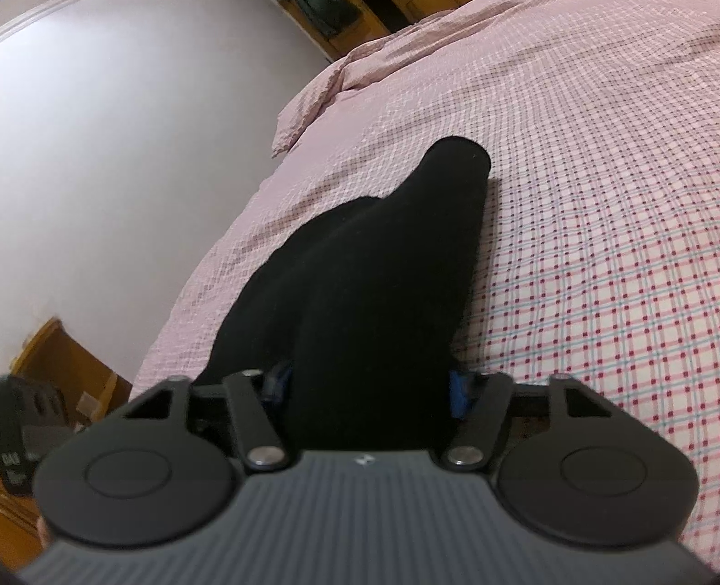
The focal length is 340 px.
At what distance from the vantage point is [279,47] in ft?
8.582

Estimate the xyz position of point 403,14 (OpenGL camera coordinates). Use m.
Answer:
(0.399, 2.645, -2.450)

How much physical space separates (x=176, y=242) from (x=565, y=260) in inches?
80.22

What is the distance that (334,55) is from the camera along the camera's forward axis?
3009 mm

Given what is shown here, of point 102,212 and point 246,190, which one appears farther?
point 246,190

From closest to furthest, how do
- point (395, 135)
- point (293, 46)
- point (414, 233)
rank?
point (414, 233)
point (395, 135)
point (293, 46)

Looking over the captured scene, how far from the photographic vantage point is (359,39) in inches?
102.45

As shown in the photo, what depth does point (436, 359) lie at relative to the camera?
0.370 feet

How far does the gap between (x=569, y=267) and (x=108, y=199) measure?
6.873 ft

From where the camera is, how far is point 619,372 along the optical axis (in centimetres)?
9.3

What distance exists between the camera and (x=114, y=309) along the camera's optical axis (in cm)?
146.5

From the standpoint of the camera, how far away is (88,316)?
4.421 ft

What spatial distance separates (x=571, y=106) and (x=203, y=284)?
0.606 meters

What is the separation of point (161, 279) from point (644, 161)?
2.013 metres

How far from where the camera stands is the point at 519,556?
34 millimetres

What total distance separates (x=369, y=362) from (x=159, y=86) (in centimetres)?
259.3

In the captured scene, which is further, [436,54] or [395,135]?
[436,54]

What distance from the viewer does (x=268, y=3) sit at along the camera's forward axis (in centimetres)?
259.3

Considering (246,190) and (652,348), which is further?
(246,190)

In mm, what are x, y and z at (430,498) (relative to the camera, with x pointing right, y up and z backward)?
(11, -34, -48)

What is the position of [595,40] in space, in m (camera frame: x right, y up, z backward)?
(0.256, 0.272, -0.225)

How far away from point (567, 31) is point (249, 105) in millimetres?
2554

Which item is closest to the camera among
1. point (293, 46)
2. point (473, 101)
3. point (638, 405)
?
point (638, 405)
